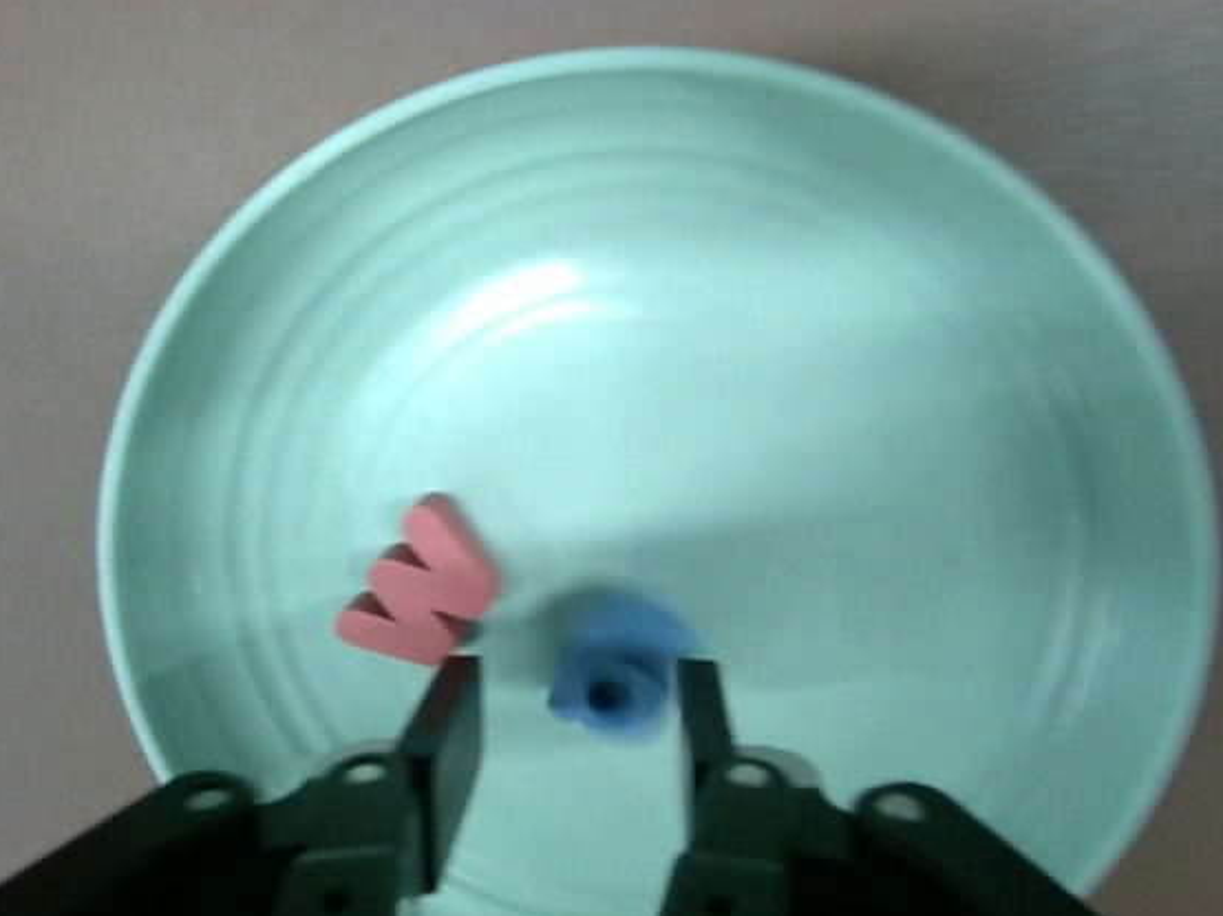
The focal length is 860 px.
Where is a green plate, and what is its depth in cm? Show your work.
Position in the image: (844, 268)
Edges: (99, 529), (1202, 445)
Span in the image = sqrt((1202 - 99)^2 + (529 - 445)^2) = 1106 px
Actual span ≈ 19.1 cm
Depth = focal length * actual span / span in the image = 860 * 19.1 / 1106 = 14.9 cm
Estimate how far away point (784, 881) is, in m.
0.09
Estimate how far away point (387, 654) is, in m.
0.17
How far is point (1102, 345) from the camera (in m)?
0.14
